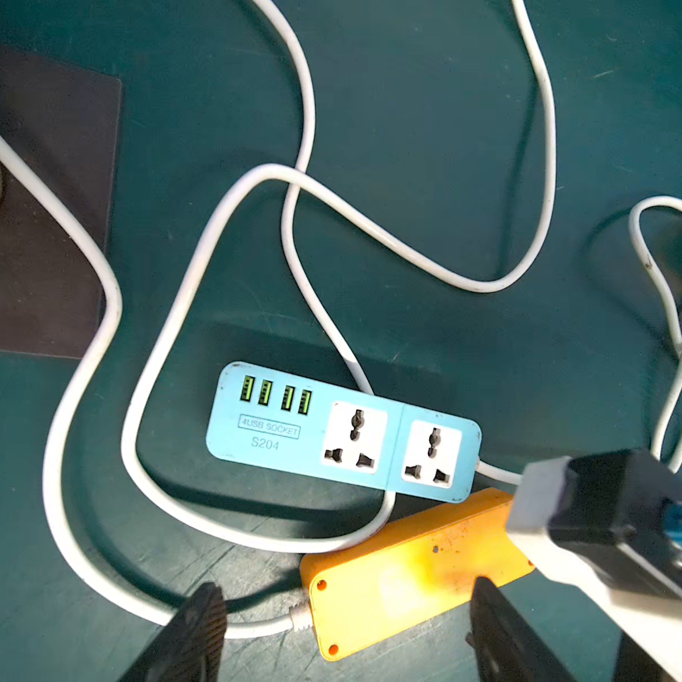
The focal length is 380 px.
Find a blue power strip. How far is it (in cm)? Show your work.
Location: (341, 433)
Opposite edges: (213, 406), (475, 466)
Size in pixels = √((475 − 213)² + (466 − 406)²) = 269 px
Physical size ≈ 15.0 cm
Distance = focal length × physical size / size in pixels = 380 × 15.0 / 269 = 21.2 cm
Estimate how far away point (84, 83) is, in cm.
20.1
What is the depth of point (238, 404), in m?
0.19
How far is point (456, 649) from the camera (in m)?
0.27
